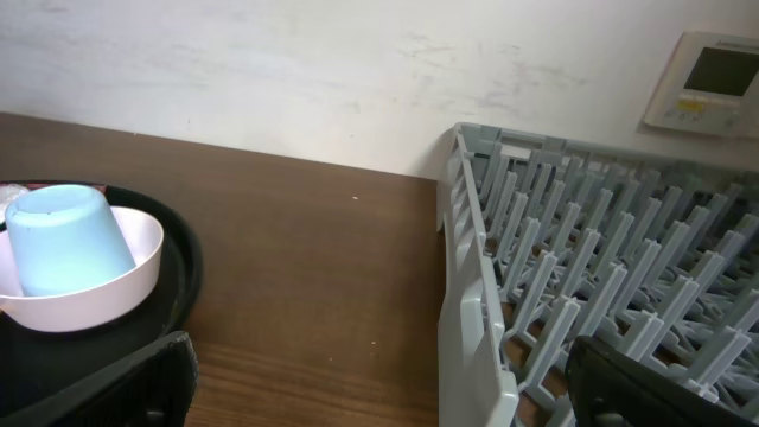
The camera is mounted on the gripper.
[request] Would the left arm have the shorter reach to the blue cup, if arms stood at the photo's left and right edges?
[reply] yes
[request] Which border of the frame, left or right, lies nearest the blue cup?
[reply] left
